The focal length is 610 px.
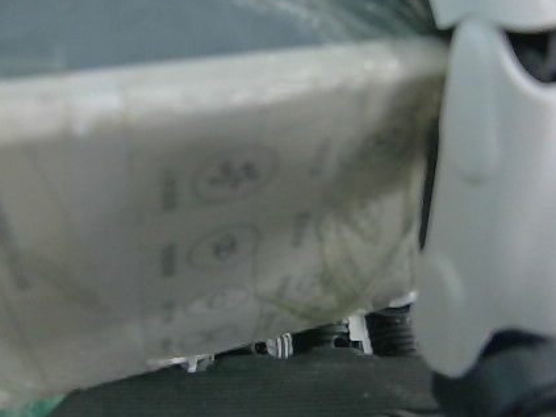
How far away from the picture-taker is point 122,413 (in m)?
0.201

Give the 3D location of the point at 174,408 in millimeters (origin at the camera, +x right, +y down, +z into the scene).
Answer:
(-34, 65, 203)

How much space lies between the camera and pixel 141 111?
0.562 ft

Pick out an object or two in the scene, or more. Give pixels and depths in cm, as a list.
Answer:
- box (91,182): 18.7 cm

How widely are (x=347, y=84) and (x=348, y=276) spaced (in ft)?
0.229

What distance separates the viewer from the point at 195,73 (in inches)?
6.90

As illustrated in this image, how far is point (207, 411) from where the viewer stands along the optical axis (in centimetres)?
20.1

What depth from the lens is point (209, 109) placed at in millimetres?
177

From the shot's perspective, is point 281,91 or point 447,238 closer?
point 447,238

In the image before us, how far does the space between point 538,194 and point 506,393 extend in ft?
0.161

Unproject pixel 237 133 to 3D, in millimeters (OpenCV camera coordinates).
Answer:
(-13, -23, 189)

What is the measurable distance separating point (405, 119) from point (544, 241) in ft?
0.147

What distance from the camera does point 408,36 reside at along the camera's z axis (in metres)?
0.156

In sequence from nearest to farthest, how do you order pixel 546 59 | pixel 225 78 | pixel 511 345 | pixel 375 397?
pixel 546 59
pixel 511 345
pixel 225 78
pixel 375 397

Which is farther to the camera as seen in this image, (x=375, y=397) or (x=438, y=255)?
(x=375, y=397)

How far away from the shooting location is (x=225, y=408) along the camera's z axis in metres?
0.203

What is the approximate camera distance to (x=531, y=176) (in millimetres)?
133
